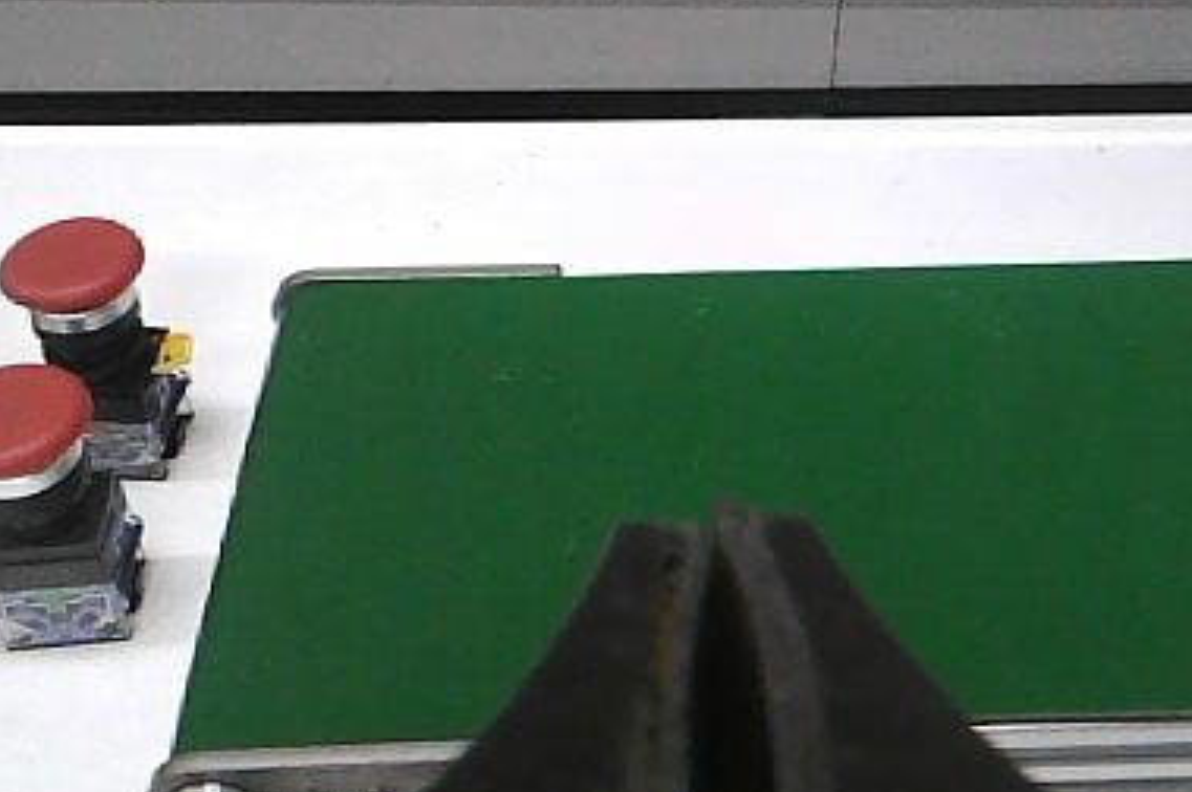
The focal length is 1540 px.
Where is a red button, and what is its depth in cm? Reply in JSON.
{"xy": [73, 265], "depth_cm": 42.9}
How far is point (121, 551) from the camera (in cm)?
41.5
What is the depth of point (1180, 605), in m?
0.35
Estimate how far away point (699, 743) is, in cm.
10.2
